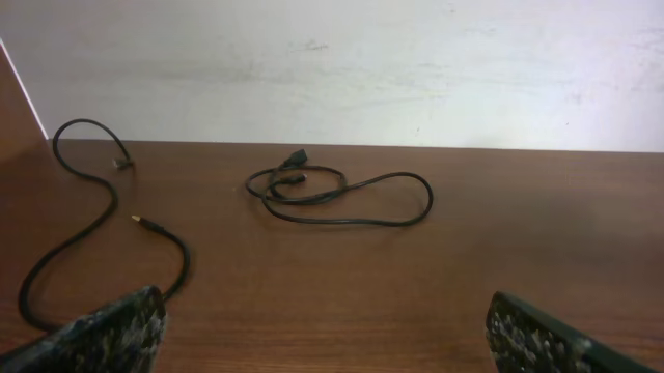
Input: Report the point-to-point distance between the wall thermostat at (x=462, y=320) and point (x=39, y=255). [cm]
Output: Wall thermostat not visible.
